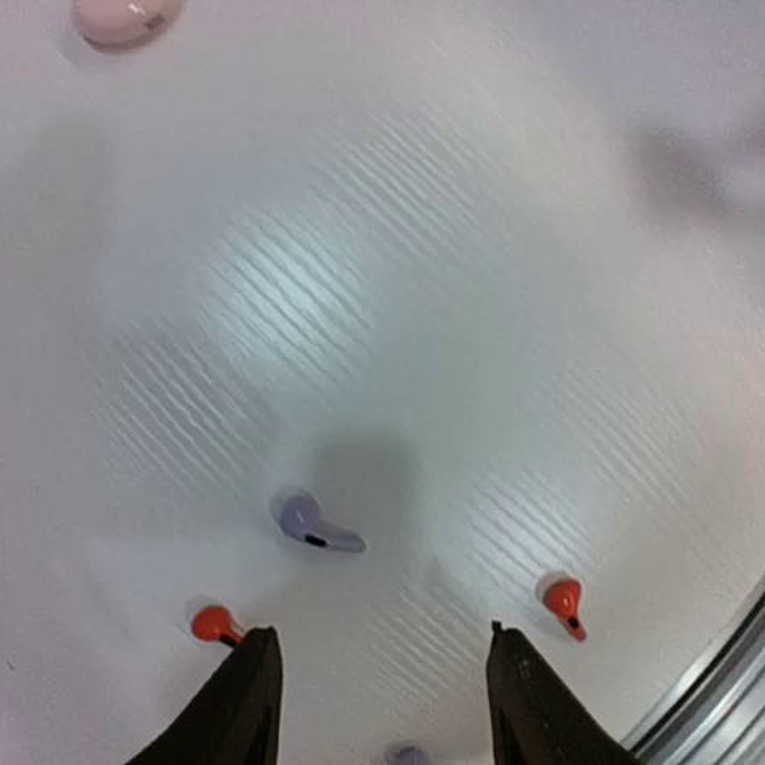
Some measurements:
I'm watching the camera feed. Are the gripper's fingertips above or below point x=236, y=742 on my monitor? above
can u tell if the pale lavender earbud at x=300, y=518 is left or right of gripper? left
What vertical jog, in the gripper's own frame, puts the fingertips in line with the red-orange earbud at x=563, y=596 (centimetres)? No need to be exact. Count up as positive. -8
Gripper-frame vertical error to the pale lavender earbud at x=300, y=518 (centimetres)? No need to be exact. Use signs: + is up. -4
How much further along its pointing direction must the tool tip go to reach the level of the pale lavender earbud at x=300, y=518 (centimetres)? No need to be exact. 9
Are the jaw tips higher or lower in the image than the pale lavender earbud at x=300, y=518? lower
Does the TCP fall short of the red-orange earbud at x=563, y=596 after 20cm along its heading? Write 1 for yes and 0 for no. 0
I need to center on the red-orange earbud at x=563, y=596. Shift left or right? right
